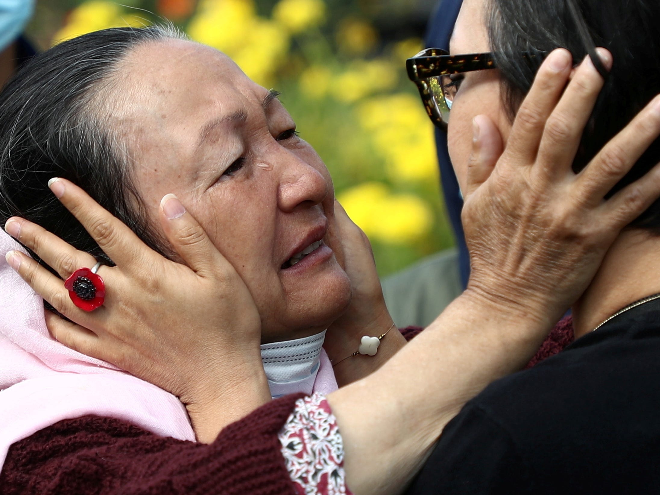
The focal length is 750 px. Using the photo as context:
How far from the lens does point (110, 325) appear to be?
1.98 metres

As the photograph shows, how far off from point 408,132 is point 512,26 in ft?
11.6

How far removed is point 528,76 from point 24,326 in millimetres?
1466

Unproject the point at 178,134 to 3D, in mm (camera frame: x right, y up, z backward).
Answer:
(-405, 302, -1998)

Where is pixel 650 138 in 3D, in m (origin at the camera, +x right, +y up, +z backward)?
(0.71, 0.24, -1.65)

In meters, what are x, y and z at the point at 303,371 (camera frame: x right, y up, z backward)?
(-0.08, -0.37, -2.23)

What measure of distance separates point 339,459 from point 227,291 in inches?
22.6

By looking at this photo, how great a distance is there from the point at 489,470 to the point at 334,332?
42.8 inches

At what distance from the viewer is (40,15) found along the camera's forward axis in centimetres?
750

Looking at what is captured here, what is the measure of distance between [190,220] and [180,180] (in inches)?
4.7

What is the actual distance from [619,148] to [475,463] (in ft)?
2.50

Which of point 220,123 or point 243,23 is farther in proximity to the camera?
point 243,23

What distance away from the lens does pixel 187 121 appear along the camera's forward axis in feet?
6.58

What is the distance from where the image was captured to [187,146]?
1.99m

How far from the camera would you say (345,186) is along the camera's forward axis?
220 inches

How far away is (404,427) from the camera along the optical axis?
5.46 feet

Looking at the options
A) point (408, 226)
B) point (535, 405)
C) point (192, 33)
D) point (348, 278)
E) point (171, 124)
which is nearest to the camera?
point (535, 405)

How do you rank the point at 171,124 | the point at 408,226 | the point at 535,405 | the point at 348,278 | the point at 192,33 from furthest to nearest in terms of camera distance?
1. the point at 192,33
2. the point at 408,226
3. the point at 348,278
4. the point at 171,124
5. the point at 535,405

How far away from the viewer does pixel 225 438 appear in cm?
160

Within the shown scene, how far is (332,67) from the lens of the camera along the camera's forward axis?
6.08 meters

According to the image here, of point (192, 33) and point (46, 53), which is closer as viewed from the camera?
point (46, 53)

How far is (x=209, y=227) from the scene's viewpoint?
2031 mm

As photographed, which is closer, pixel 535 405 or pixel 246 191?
pixel 535 405
